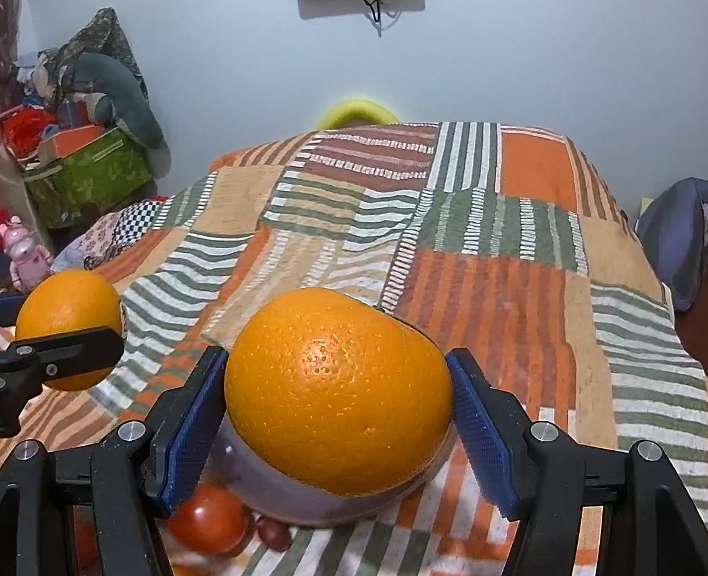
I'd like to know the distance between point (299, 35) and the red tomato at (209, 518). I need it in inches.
approximately 51.8 inches

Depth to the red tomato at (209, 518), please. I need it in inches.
approximately 7.5 inches

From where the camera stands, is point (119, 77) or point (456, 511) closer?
point (456, 511)

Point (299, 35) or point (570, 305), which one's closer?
point (570, 305)

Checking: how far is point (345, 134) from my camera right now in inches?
approximately 23.2 inches

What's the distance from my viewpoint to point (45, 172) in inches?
approximately 43.4 inches

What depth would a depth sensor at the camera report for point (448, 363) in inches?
approximately 4.4 inches

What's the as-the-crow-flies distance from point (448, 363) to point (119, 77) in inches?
approximately 64.5 inches

